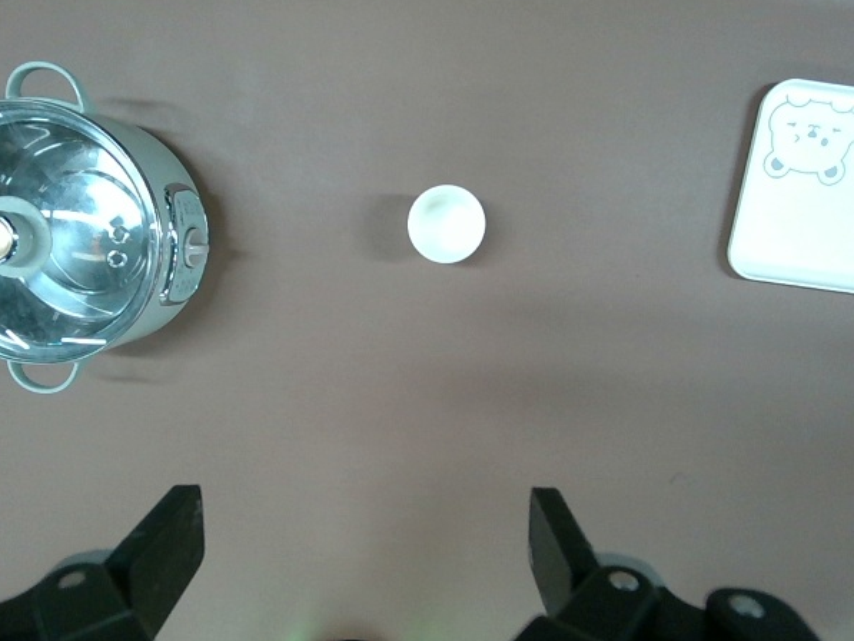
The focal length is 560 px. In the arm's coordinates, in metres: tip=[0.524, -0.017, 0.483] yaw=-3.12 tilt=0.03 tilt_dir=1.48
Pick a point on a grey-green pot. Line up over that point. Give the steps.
Grey-green pot: pixel (175, 245)
Spot straight below the gripper: (393, 311)
Error right in the image ≈ -0.205 m
Error up in the image ≈ 0.082 m
Image right, in the arm's axes = (cos(yaw), sin(yaw)) = (cos(-3.12), sin(-3.12)) = (-1.000, -0.022)
Image up, in the arm's axes = (-sin(yaw), cos(yaw)) = (0.022, -1.000)
Move = error right × image right + error up × image up = -0.205 × (-1.000, -0.022) + 0.082 × (0.022, -1.000) = (0.207, -0.077) m
New position = tip + move = (0.524, -0.017) + (0.207, -0.077) = (0.731, -0.094) m
Distance to move = √(0.207² + (-0.077)²) = 0.221 m
Lined up to begin with (within 0.02 m)? 0.221 ≥ 0.02, so no
